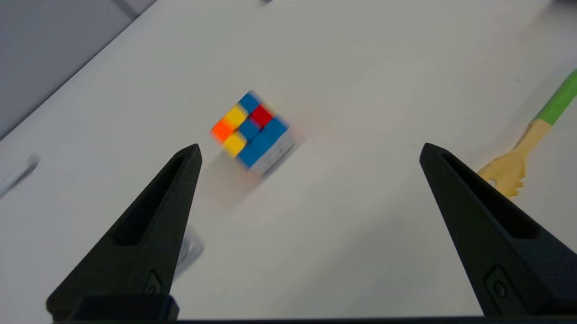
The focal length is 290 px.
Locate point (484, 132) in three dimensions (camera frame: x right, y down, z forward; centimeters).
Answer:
(19.5, -3.4, 29.4)

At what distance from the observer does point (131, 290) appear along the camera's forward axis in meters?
0.06

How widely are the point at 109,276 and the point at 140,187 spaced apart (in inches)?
12.39

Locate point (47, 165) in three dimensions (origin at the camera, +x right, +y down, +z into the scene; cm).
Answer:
(-31.6, -0.1, 37.0)

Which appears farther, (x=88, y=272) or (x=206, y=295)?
(x=206, y=295)

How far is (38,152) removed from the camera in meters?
0.38

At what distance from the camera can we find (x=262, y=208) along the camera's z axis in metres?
0.32

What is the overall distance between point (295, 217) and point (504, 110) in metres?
0.24

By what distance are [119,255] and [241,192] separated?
25.7cm

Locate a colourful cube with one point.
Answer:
[252,135]

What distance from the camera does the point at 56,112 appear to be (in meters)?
0.38

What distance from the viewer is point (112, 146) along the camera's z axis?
1.181 feet

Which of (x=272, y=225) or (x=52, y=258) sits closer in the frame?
(x=272, y=225)

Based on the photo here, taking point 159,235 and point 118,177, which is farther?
point 118,177

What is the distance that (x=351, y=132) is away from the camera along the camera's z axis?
317 millimetres

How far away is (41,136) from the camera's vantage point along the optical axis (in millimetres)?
379

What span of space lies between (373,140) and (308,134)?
7.1 cm

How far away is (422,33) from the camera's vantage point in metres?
0.32
